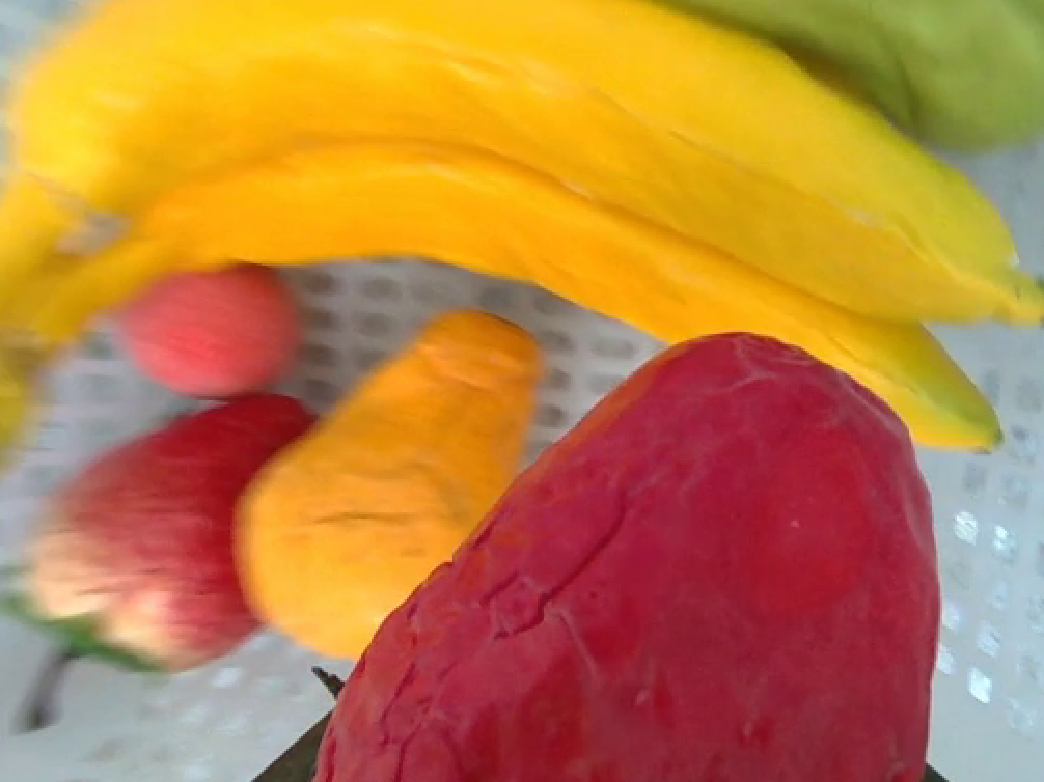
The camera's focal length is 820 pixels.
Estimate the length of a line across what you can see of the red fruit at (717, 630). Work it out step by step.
Actual span: about 4.8 cm
Edges: (380, 630), (937, 630)
Apparent span = 937 - 380 = 557 px
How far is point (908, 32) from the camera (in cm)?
12.4
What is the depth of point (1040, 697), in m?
0.204
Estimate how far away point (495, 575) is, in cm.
6.4
